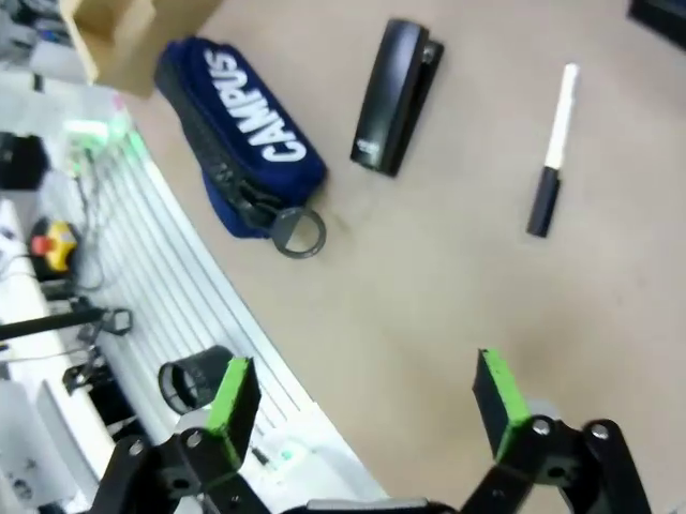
depth to point 20,272 (centimetres) = 68.8
point 64,408 compared to point 622,283, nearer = point 622,283
camera depth of point 200,120 (centimetres) = 27.7
sensor-to-point 72,308 distance (centimetres) = 71.6
range point 72,308 to point 622,283 (centimetres) = 94.0
point 388,87 depth value (centimetres) = 25.0
